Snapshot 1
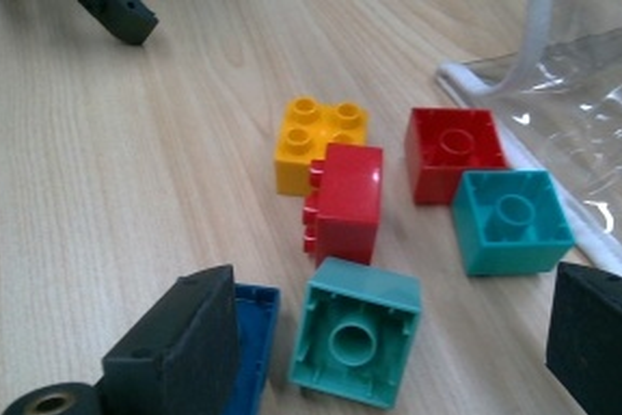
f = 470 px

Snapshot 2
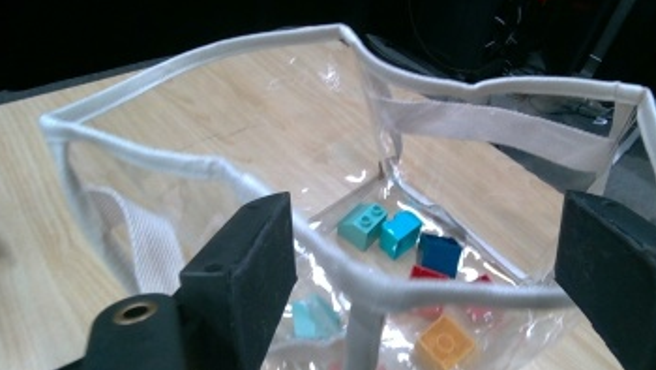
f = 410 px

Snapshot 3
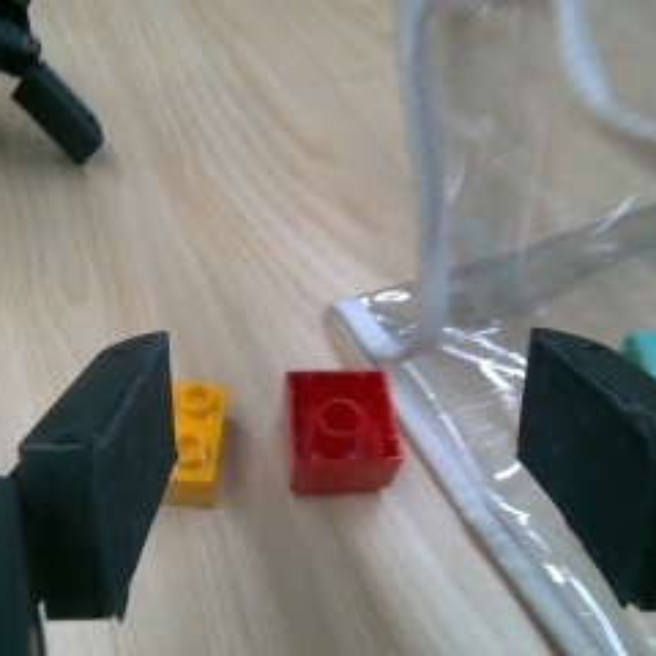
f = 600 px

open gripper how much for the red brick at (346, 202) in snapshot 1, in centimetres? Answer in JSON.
{"result_cm": 2.3}
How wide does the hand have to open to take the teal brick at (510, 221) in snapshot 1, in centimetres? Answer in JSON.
{"result_cm": 3.7}
